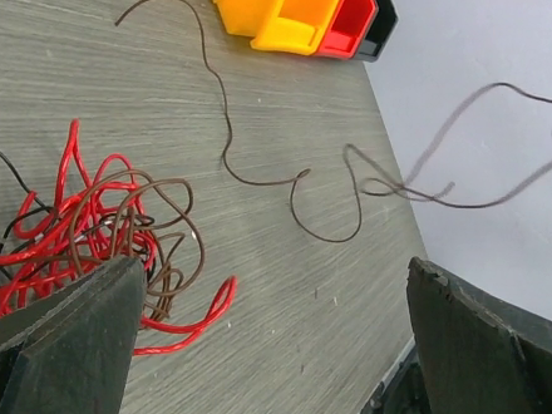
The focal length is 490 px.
The distance between the lens and pixel <215, 413> is 283 mm.
The distance between the lens and pixel <452, 407> is 109 mm.
The distance between the lens and pixel <212, 256> is 322 mm.
The segment joining pixel <212, 256> and pixel <452, 407> has a length of 228 mm.
In this image, the depth of pixel <284, 262> is roughly 394 mm.
